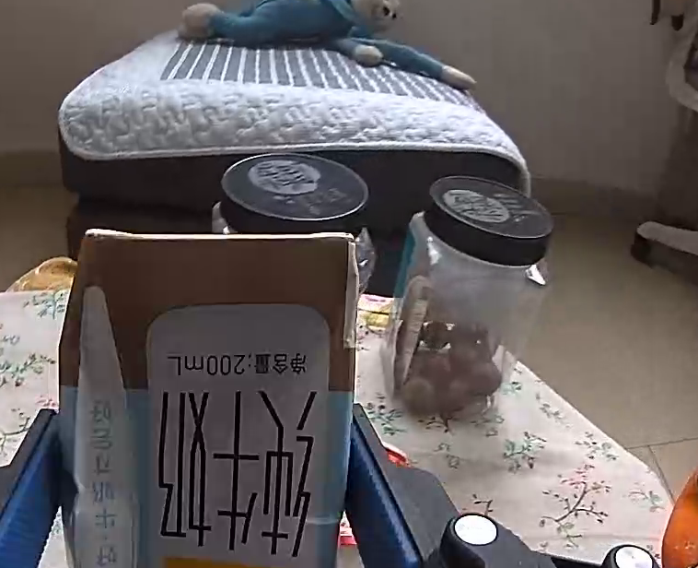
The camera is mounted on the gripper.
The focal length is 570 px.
**Question:** Camera-wise, point (x=526, y=489) or point (x=238, y=307), which is closer?
**Answer:** point (x=238, y=307)

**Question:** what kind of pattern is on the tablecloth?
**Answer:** small flowers and leafy sprigs

**Question:** Of the two, point (x=457, y=107) and the milk carton near (x=214, y=501), which is closest to the camera?
**Answer:** milk carton near (x=214, y=501)

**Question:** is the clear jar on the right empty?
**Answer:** no, there are round brownish things in it

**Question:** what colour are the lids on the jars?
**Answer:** the jar lids are black.

**Question:** Which is the more faraway one, point (x=61, y=12) or point (x=178, y=428)?
**Answer:** point (x=61, y=12)

**Question:** Quick one: point (x=127, y=129) nearer the lens than point (x=490, y=476)? Write 1 for yes and 0 for no.
**Answer:** 0

